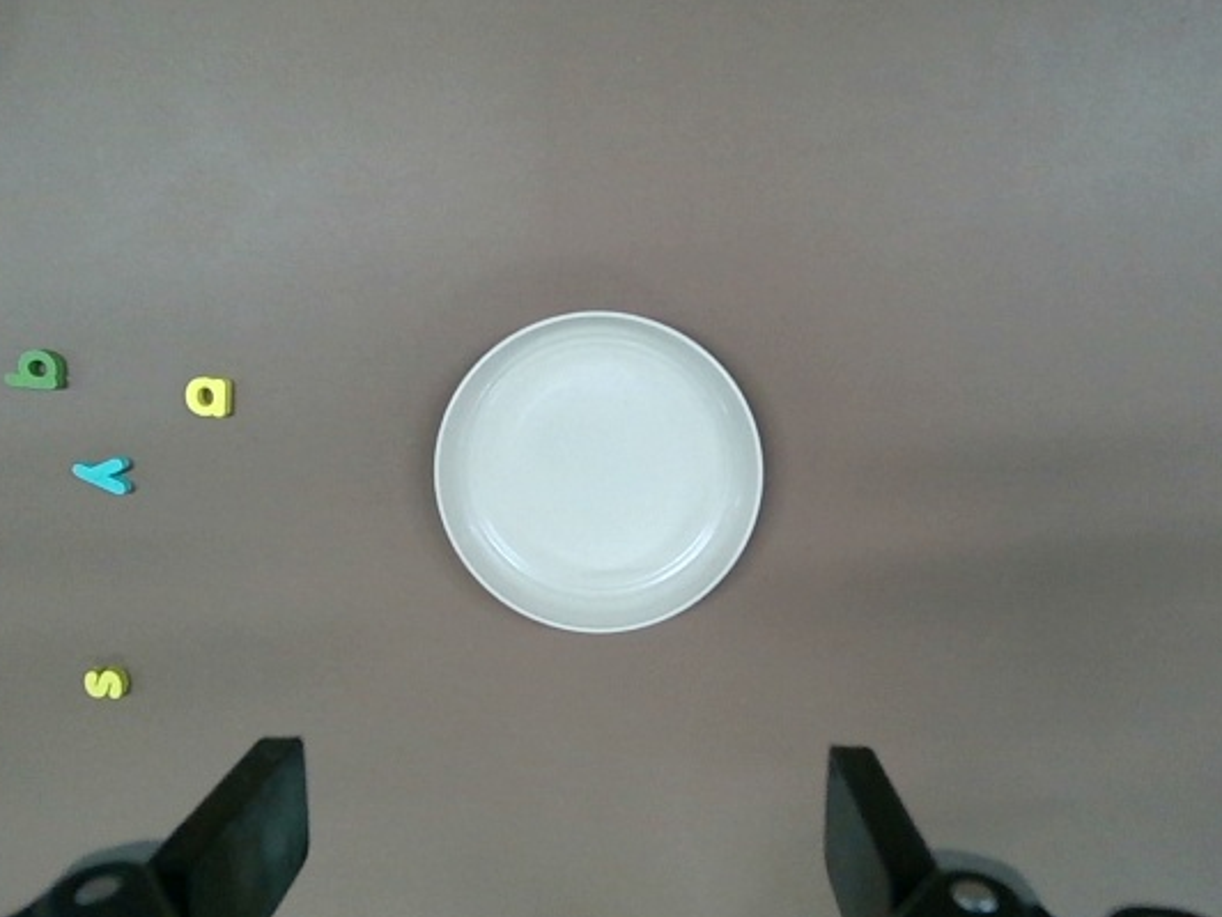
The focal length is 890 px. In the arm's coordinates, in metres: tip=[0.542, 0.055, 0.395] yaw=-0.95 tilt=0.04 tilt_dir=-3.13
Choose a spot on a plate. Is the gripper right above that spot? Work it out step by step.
Plate: pixel (598, 465)
Where the gripper would land: (625, 439)
Offset right in the picture: about -0.017 m
Offset up in the picture: about -0.016 m
Picture right, in the arm's axes = (cos(yaw), sin(yaw)) = (cos(-0.95), sin(-0.95)) = (0.582, -0.813)
Picture up, in the arm's axes = (-sin(yaw), cos(yaw)) = (0.813, 0.582)
Move = offset right * picture right + offset up * picture up = -0.017 * (0.582, -0.813) + (-0.016) * (0.813, 0.582) = (-0.023, 0.005) m
Goal = tip + move = (0.542, 0.055) + (-0.023, 0.005) = (0.519, 0.060) m
Length of the move = sqrt((-0.023)^2 + 0.005^2) = 0.024 m
Lined up (within 0.02 m)? 0.024 >= 0.02, so no
